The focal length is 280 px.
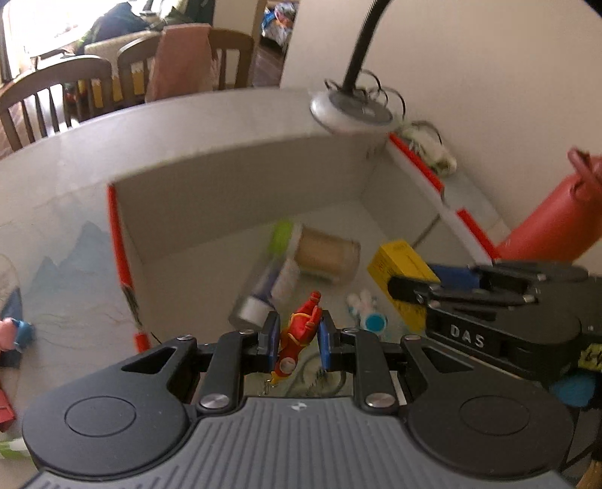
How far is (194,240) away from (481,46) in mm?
634

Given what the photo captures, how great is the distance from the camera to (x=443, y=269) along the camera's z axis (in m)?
0.198

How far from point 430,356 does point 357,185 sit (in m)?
0.273

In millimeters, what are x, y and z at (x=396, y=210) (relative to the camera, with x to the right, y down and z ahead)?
(110, -46, 305)

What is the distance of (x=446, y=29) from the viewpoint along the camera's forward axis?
0.410m

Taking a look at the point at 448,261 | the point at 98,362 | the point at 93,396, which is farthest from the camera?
the point at 448,261

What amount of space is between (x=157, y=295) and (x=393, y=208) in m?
0.263

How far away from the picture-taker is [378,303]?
0.280 metres

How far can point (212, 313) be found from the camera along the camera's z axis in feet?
0.778

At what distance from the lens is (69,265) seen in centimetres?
22.6

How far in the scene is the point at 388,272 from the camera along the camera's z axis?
21.3 centimetres

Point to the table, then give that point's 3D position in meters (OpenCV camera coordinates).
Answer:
(68, 301), at (-0.226, 0.049, 0.206)

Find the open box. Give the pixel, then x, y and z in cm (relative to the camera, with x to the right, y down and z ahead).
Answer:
[241,196], at (-5.2, -5.1, 25.1)

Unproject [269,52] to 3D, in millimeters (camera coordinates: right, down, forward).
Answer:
(-332, -2264, 2628)

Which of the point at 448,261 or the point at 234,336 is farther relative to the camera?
the point at 448,261

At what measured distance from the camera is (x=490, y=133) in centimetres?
44.9

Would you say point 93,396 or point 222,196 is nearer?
point 93,396

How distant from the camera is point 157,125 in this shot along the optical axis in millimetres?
371

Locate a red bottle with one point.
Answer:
(549, 222)

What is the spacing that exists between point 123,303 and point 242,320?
0.397 ft
